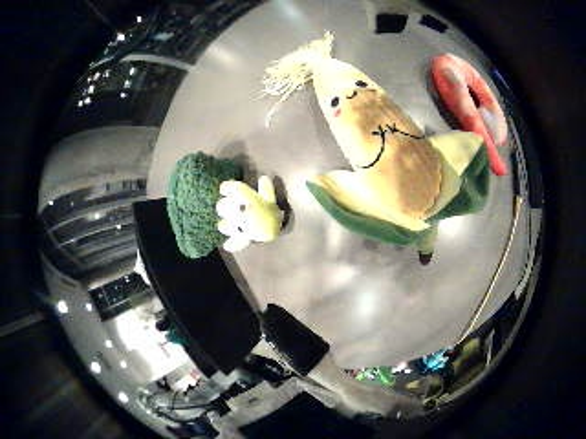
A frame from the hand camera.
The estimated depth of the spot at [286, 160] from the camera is 0.164 m.
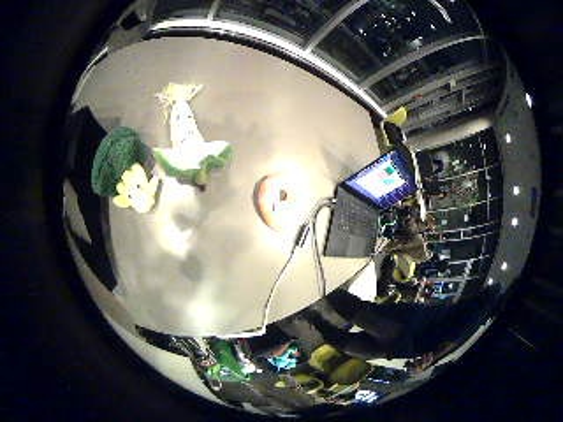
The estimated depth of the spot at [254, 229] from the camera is 0.289 m.
